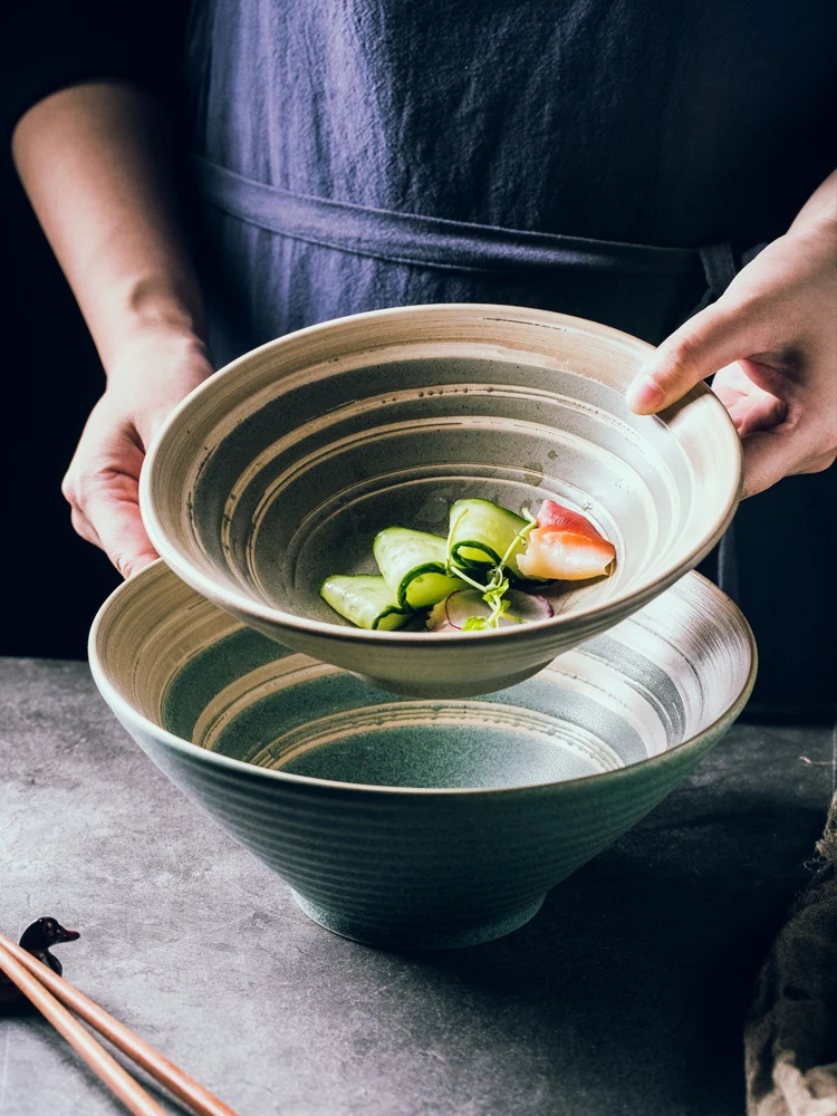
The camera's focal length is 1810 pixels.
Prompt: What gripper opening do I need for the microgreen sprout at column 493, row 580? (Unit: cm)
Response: about 2.1 centimeters

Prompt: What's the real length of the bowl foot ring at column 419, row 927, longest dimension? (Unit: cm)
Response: about 7.4 centimeters

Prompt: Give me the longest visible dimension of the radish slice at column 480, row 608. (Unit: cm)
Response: about 4.0 centimeters

